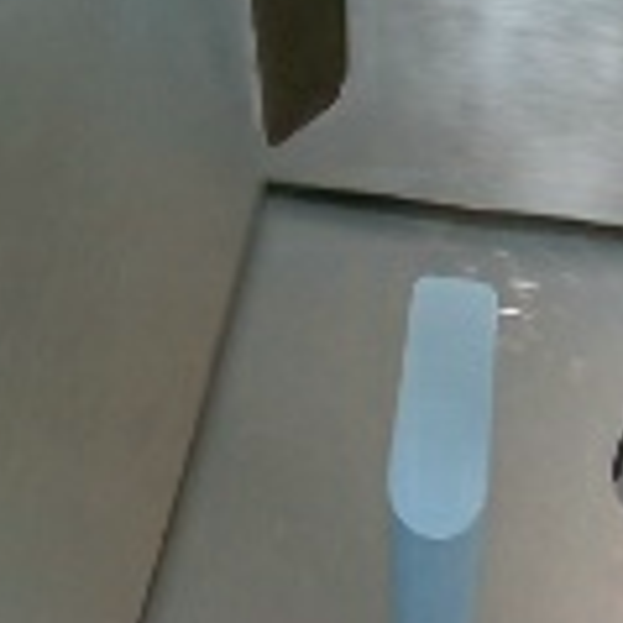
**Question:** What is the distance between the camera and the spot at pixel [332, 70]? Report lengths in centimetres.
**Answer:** 18.2 centimetres

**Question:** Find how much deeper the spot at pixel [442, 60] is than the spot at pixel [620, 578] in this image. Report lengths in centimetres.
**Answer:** 9.8 centimetres

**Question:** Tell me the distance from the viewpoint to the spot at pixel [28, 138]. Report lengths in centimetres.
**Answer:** 33.8 centimetres

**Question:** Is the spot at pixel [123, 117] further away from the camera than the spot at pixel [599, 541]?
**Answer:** Yes

